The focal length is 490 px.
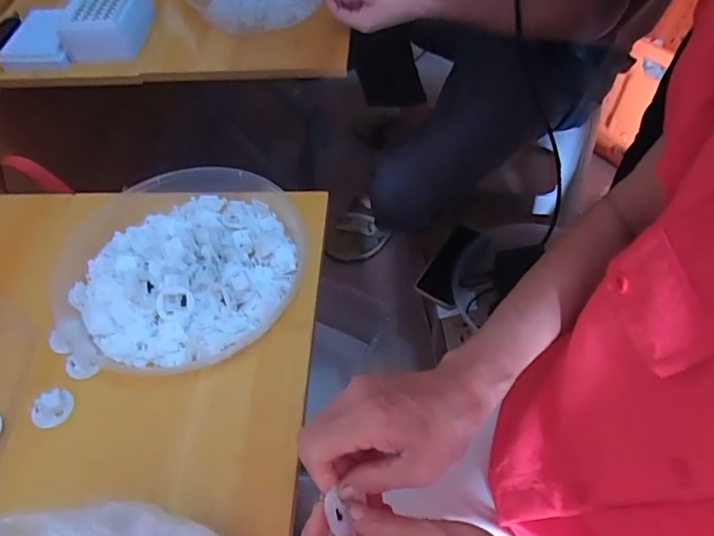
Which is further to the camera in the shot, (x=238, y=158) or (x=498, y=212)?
(x=238, y=158)

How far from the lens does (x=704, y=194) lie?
22.8 cm

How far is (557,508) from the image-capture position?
34.1cm

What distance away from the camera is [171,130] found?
1.39 m

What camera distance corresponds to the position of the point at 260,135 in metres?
1.45

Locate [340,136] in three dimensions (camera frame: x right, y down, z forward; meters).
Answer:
(-0.052, -0.412, 1.541)

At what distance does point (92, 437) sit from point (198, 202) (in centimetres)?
25.3

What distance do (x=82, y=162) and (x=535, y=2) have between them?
1.28 metres

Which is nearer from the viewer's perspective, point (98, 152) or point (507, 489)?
point (507, 489)

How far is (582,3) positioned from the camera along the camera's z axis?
0.65m

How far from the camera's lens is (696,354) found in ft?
0.77

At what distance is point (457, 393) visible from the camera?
0.30 metres

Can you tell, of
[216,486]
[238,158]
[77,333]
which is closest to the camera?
[216,486]

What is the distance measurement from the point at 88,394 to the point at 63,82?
524mm

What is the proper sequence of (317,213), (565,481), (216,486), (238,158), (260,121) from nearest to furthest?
(565,481) → (216,486) → (317,213) → (260,121) → (238,158)

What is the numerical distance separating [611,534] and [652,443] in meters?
0.07

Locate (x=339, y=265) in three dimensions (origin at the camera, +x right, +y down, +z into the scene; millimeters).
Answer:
(-39, -5, 1083)

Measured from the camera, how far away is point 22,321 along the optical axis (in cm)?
46.0

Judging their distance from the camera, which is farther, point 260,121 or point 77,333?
point 260,121

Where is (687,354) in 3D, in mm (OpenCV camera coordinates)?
(161, 42, 241)

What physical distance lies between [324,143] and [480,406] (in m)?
1.35

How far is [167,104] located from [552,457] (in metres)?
1.23

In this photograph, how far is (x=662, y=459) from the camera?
0.856ft
